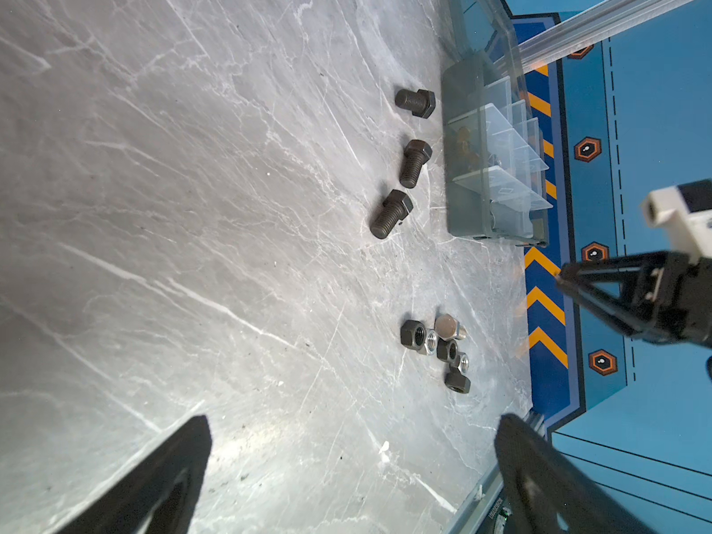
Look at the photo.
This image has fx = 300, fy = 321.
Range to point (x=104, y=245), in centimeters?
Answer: Close to 12.8 cm.
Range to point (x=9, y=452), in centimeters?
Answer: Close to 10.7 cm.
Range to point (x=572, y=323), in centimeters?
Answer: Close to 62.1 cm.
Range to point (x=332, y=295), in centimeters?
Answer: Close to 22.2 cm.
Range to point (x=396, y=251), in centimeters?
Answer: Close to 28.2 cm.
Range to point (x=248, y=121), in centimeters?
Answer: Close to 17.8 cm.
